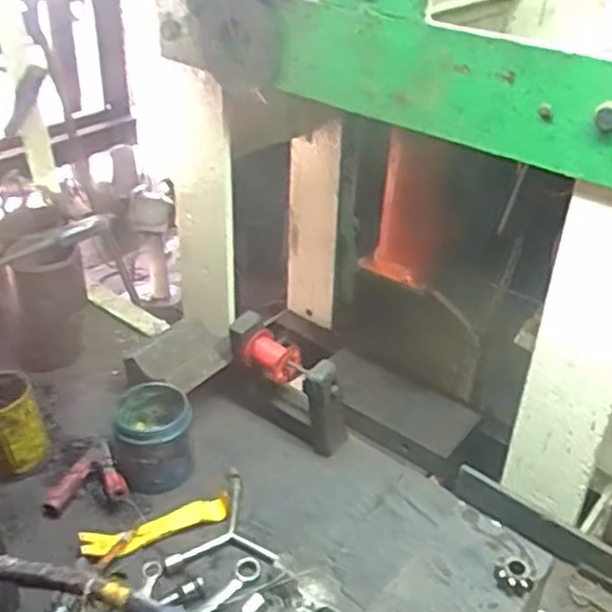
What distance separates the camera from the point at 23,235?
925 mm

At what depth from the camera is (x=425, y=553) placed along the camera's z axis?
0.64m

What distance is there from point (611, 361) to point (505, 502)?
0.20m

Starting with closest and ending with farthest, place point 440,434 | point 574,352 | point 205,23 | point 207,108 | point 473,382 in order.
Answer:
point 574,352, point 205,23, point 207,108, point 440,434, point 473,382

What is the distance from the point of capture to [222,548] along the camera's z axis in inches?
31.96

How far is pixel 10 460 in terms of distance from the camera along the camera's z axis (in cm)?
86.8

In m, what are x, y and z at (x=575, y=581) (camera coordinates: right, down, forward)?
(0.296, 0.302, 0.776)

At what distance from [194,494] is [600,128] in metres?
0.61

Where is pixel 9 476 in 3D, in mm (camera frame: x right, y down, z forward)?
(-373, 214, 908)

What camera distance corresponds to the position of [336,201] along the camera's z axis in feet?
4.65

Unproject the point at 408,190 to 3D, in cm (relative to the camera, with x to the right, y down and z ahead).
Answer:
(16.3, -18.2, 110.7)

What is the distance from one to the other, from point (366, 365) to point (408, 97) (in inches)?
25.04

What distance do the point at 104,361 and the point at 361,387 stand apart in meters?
0.46

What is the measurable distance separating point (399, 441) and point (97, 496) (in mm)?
529

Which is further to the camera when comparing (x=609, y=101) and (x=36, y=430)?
(x=36, y=430)

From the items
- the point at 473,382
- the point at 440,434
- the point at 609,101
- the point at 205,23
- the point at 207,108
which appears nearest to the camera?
the point at 609,101

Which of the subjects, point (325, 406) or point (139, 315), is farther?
point (139, 315)

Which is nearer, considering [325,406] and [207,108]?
[325,406]

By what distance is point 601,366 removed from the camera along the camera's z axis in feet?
2.67

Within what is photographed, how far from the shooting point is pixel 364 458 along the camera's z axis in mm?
939

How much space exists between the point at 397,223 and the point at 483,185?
0.498ft

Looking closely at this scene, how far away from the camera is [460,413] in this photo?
4.104 ft

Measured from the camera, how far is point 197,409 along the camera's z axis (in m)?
0.95
